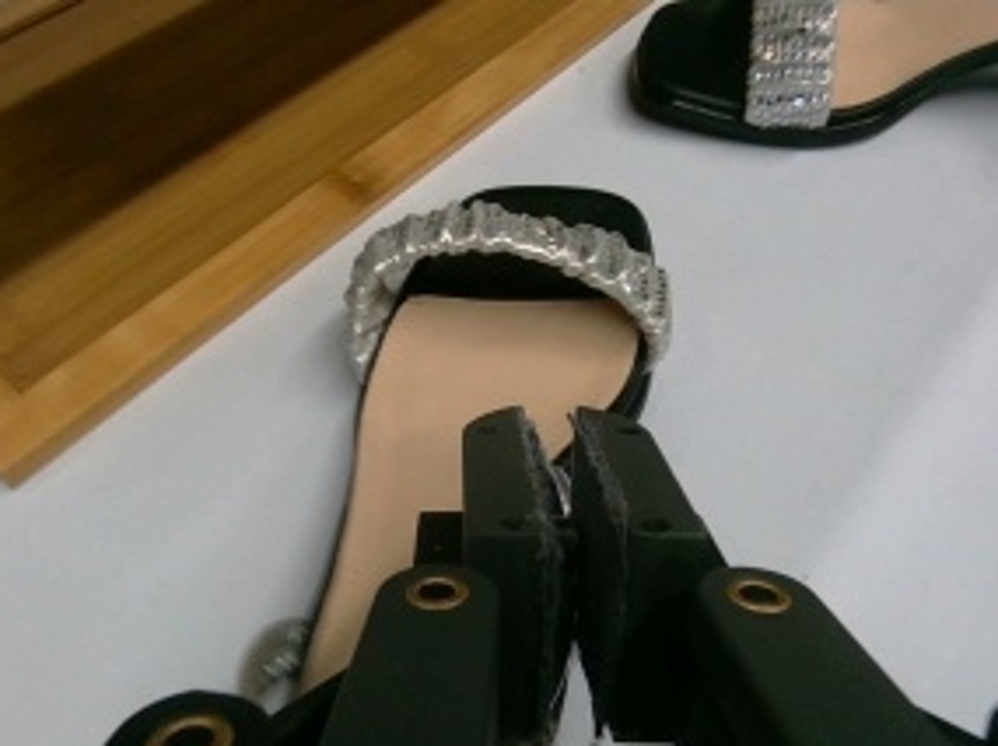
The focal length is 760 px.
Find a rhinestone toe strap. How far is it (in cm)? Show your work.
Pixel: (789, 71)
Endpoints: (752, 60), (832, 65)
Apparent size = sqrt((832 - 752)^2 + (65 - 60)^2) = 80 px
Physical size ≈ 2.9 cm
Distance = focal length * physical size / apparent size = 760 * 2.9 / 80 = 27.6 cm
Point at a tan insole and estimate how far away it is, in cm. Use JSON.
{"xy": [901, 36], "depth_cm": 31.3}
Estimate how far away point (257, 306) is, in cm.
26.7
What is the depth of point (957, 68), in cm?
29.9
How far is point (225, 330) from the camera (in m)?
0.262
